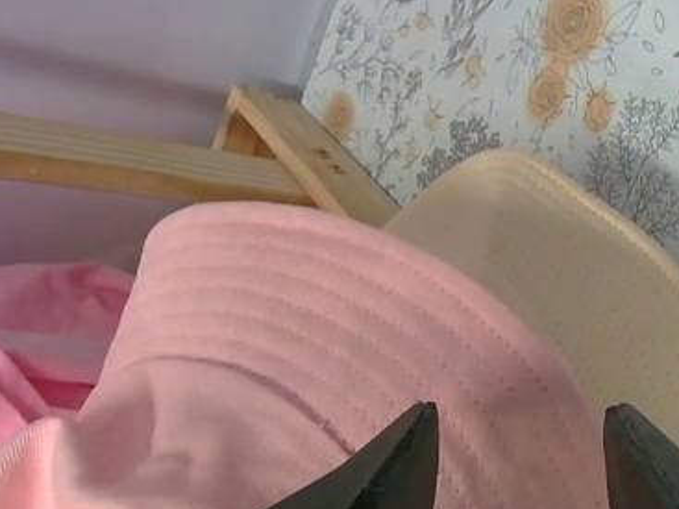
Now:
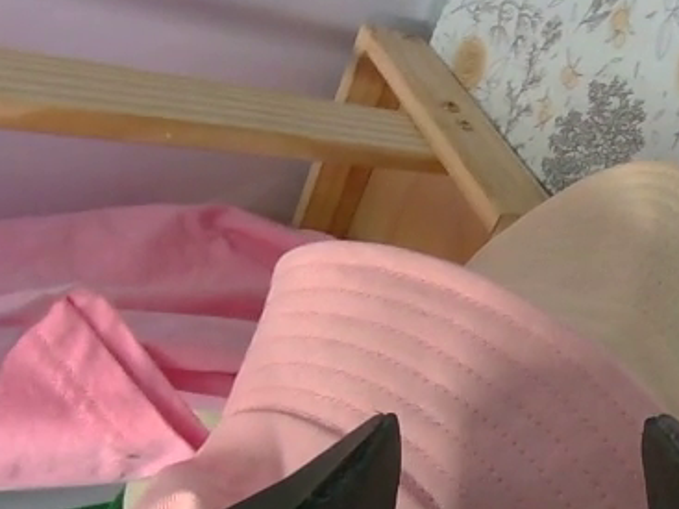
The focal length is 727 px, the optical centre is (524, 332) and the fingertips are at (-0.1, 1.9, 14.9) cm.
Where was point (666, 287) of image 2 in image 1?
[517, 246]
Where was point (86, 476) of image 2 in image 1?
out of view
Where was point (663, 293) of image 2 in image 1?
[512, 253]
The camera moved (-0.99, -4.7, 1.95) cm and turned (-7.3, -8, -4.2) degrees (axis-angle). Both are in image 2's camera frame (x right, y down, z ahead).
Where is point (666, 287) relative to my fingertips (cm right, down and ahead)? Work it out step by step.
Same point in image 1: (517, 246)
Lens distortion: small
Corrected for the turn = (517, 246) rotated by (7.3, 8, 4.2) degrees = (630, 152)
Parallax in y = 152 - 287 = -135 px
Pixels from centre = 152 - 332 = -180 px
Depth = (focal length × move down - pixels from centre × move ahead) / parallax = (727 × (-4.7) - (-180) × 1.95) / (-135) = (-3416.9 - (-351)) / (-135) = -3065.9 / (-135) = 22.7 cm
Right of the camera = (x - centre x) × depth / focal length = (666 - 524) × 22.7 / 727 = 4.4 cm
Down from the camera = (y - centre y) × depth / focal length = (287 - 332) × 22.7 / 727 = -1.4 cm
From the fingertips = (right, down, depth) - fingertips = (4.4, -1.4, 22.7) - (-0.1, 1.9, 14.9) = (4.5, -3.3, 7.8) cm
Between the fingers? no
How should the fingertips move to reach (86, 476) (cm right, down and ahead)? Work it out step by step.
Same point in image 1: out of view, so can't triangulate
Depth by eye ≈ 28.0 cm
Right of the camera ≈ -17.1 cm
Down from the camera ≈ 5.6 cm
From the fingertips = (right, down, depth) - fingertips = (-17.1, 5.6, 28.0) - (-0.1, 1.9, 14.9) = (-17.0, 3.7, 13.1) cm
Between the fingers? no
